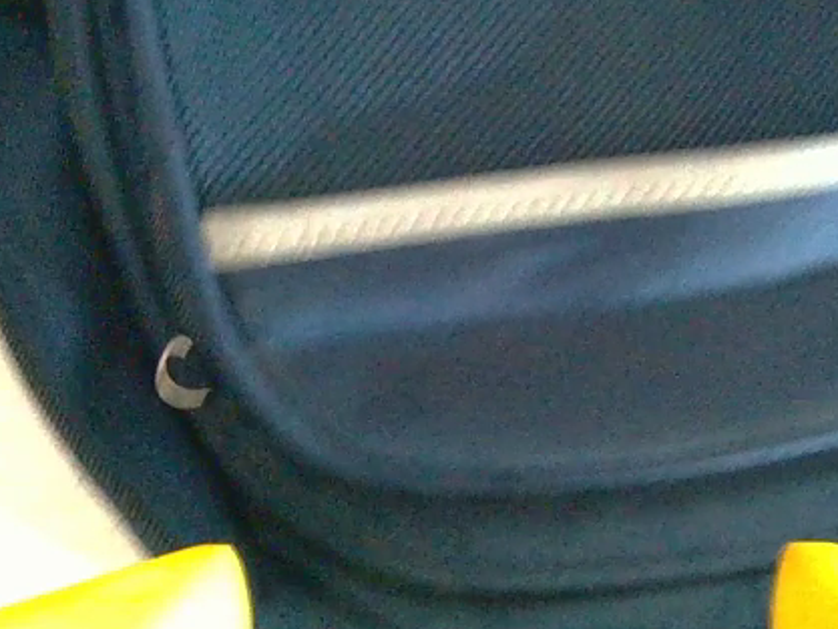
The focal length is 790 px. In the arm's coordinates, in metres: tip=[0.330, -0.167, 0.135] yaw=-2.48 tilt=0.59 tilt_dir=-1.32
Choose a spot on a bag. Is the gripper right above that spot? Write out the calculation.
Bag: at (507, 222)
Going straight down, the gripper lands at: (428, 500)
Gap right in the picture ≈ 0.015 m
Gap up in the picture ≈ 0.054 m
Picture right, in the arm's axes = (cos(yaw), sin(yaw)) = (cos(-2.48), sin(-2.48)) = (-0.789, -0.614)
Picture up, in the arm's axes = (-sin(yaw), cos(yaw)) = (0.614, -0.789)
Move = gap right × picture right + gap up × picture up = 0.015 × (-0.789, -0.614) + 0.054 × (0.614, -0.789) = (0.021, -0.052) m
Target = tip + move = (0.330, -0.167) + (0.021, -0.052) = (0.351, -0.219) m
Distance to move = √(0.021² + (-0.052)²) = 0.056 m
Lined up (within 0.02 m)? 0.056 ≥ 0.02, so no
